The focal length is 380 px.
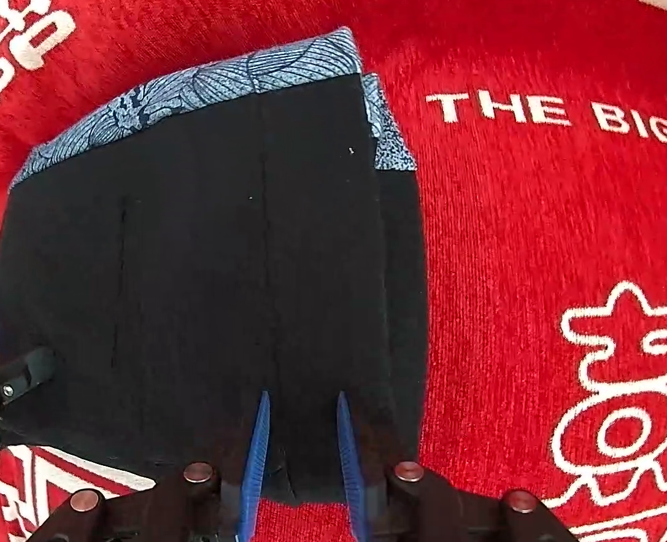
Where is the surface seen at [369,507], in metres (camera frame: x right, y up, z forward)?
(0.008, -0.048, 0.066)

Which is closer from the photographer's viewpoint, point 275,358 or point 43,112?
point 275,358

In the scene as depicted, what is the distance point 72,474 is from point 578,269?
32.1 cm

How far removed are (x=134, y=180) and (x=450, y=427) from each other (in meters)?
0.188

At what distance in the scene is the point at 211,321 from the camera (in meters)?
0.137

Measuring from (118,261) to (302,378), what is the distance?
4.14 inches

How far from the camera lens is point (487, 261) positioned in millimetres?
164

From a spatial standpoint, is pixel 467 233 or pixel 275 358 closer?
pixel 275 358

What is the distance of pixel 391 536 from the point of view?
0.202 feet

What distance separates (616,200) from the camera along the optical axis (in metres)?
0.158

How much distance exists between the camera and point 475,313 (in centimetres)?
15.8

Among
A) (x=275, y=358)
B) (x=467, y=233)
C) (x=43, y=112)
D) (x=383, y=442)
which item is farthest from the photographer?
(x=43, y=112)

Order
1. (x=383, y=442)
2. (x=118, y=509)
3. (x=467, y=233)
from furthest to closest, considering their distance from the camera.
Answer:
(x=467, y=233)
(x=383, y=442)
(x=118, y=509)

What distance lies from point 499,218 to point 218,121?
13.8 centimetres

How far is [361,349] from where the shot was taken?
0.407 feet

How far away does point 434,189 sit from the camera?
18.2 cm

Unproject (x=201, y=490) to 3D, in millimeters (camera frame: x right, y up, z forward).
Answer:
(-27, -46, 67)

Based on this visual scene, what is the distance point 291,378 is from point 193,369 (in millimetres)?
39

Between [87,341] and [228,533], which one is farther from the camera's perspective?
[87,341]

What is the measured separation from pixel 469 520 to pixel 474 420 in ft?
0.283

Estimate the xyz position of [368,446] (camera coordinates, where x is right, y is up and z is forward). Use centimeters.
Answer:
(0.9, -4.2, 8.4)

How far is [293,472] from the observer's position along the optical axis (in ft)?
0.381

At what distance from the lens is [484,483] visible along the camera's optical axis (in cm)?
13.4
